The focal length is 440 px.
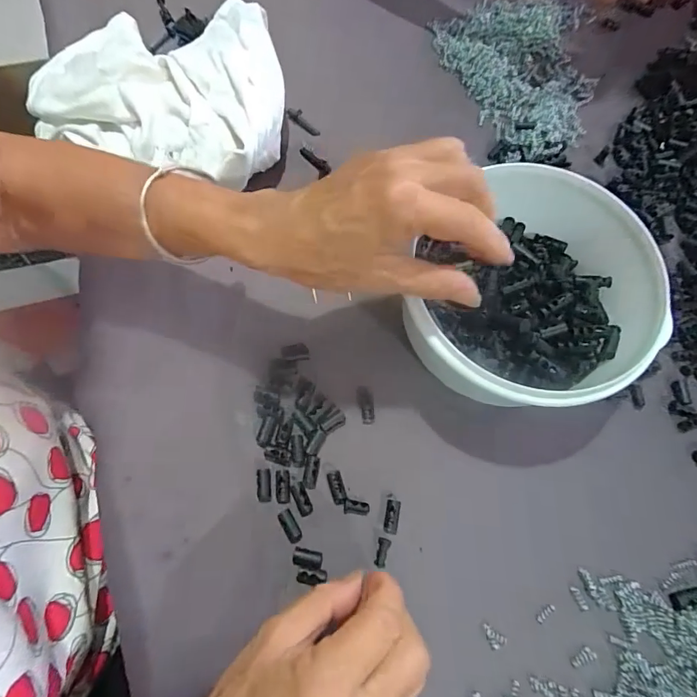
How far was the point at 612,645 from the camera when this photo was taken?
27.3 centimetres

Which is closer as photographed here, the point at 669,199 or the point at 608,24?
the point at 669,199

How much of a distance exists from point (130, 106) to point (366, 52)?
27.5 cm

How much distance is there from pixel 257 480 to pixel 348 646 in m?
0.12

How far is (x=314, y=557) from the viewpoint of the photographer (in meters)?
0.28

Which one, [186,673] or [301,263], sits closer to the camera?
[301,263]

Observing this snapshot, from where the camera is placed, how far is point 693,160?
0.38 metres

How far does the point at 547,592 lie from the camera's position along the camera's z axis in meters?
0.28

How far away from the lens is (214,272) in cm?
34.5

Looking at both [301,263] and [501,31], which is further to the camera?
[501,31]

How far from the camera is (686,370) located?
0.33m

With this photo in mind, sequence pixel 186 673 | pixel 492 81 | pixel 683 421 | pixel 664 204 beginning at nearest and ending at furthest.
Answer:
pixel 186 673 < pixel 683 421 < pixel 664 204 < pixel 492 81

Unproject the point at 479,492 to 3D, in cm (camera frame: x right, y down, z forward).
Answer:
(9.0, 9.9, 30.2)

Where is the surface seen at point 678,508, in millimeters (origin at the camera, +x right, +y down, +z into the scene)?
(224, 109, 302)

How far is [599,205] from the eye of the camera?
29.8cm

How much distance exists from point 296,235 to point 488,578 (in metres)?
0.24

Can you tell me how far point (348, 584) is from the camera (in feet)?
0.79

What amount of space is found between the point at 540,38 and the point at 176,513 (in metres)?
0.53

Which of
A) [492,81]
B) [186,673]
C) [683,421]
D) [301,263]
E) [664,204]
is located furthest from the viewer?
[492,81]

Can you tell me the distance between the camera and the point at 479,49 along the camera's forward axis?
41.6 centimetres

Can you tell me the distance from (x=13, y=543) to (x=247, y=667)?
0.498 feet

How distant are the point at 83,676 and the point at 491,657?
0.888 feet

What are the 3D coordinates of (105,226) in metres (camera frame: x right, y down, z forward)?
(-0.140, -0.070, 0.249)
